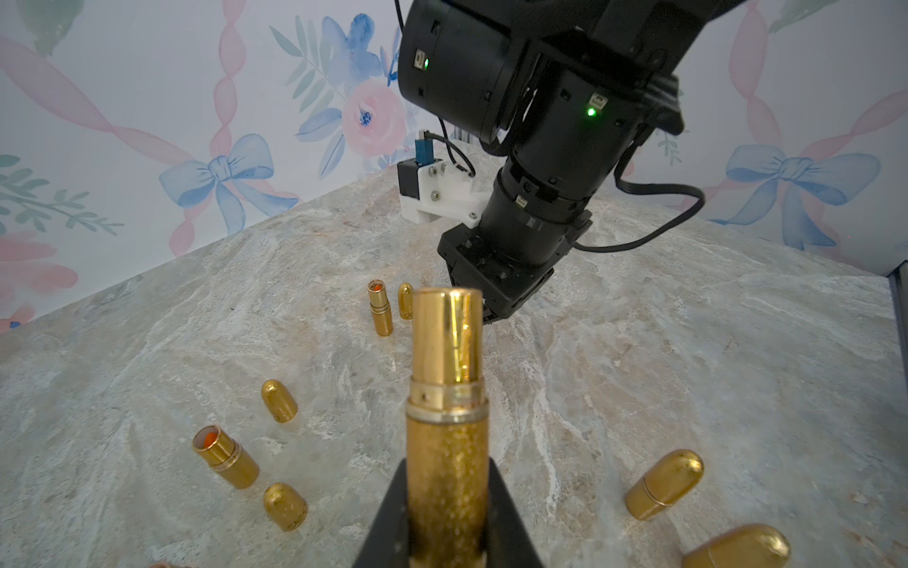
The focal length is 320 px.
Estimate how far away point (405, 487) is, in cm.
7.4
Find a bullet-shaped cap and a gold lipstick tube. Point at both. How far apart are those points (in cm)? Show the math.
Bullet-shaped cap: pixel (676, 472), depth ≈ 18.0 cm
Gold lipstick tube: pixel (446, 403), depth ≈ 6.6 cm
Gap in the image plane ≈ 15.0 cm
Depth gap = 18.0 − 6.6 = 11.4 cm
Total distance = √(gap in the image plane² + depth gap²) = √(15.0² + 11.4²) = 18.8 cm
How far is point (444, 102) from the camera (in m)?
0.169
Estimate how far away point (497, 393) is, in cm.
28.7
